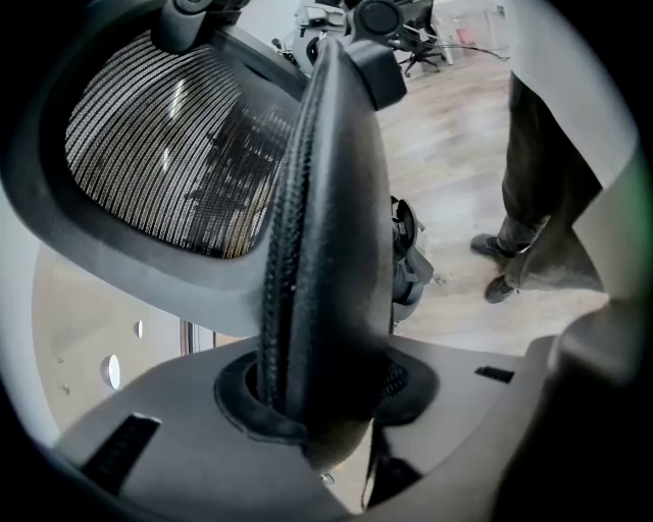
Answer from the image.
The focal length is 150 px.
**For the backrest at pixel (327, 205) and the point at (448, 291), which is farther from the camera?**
The point at (448, 291).

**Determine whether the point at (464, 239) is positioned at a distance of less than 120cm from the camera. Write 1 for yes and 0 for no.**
1

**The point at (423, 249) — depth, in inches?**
~34.8in.

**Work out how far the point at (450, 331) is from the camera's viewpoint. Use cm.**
~69.2cm.

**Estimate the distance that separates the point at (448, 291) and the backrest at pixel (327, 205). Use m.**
~0.986m.

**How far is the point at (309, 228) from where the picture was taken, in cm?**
~11.2cm.

